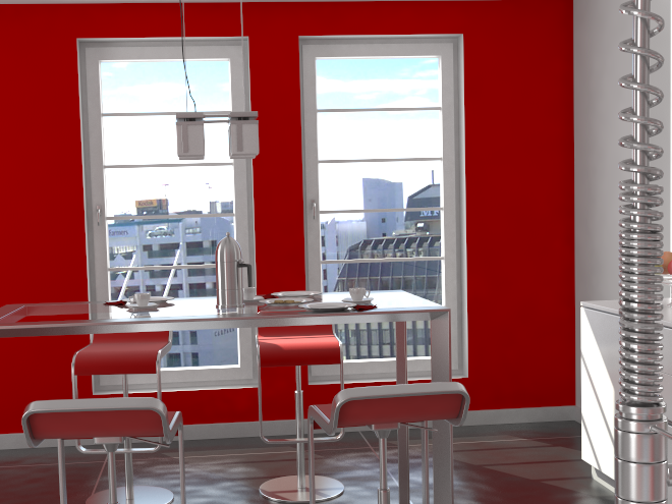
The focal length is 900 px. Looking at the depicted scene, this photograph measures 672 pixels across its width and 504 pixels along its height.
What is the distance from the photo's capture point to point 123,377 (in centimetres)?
420

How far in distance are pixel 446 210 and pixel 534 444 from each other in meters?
1.51

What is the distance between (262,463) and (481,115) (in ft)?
8.10

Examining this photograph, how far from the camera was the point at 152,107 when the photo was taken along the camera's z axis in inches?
213

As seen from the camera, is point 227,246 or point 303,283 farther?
point 303,283

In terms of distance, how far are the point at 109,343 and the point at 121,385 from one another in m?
1.20

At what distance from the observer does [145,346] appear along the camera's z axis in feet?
13.8

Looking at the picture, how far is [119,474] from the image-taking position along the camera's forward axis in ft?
15.3

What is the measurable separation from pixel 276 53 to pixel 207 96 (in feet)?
1.61

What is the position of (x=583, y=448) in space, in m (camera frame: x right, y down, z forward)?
(1.22, 0.97, 4.49)

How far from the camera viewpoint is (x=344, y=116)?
559 centimetres

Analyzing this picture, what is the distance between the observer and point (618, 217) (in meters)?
5.11

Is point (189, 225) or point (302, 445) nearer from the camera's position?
point (302, 445)

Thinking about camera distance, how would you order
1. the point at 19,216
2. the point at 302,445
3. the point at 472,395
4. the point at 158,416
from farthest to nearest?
the point at 472,395 > the point at 19,216 > the point at 302,445 > the point at 158,416

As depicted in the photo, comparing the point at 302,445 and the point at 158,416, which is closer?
the point at 158,416

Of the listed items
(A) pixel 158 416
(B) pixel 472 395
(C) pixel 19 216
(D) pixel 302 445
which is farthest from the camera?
(B) pixel 472 395

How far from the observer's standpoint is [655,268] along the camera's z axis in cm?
73

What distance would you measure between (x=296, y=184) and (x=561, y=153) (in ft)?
5.42

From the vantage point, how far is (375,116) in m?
5.62

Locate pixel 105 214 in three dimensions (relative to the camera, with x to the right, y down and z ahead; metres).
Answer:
(-1.39, -0.23, 5.38)

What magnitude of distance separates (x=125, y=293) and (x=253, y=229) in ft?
2.85

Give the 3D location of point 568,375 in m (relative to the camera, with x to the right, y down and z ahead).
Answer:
(1.46, 0.77, 5.74)

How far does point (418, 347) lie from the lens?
5.72m
